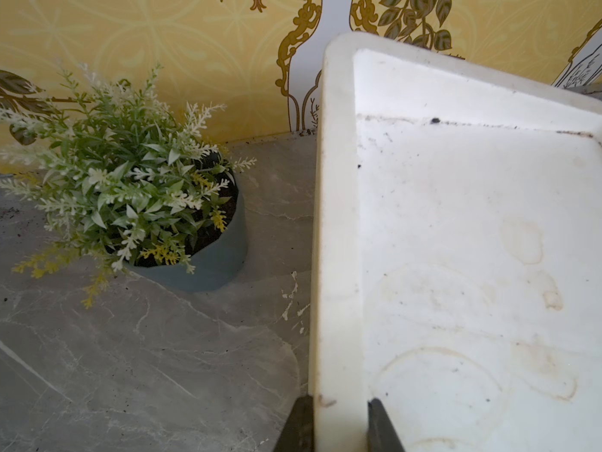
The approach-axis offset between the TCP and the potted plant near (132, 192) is 12.3 cm.
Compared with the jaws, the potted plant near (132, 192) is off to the left.
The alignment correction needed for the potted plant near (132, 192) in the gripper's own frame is 13.2 cm left and 3.5 cm up.
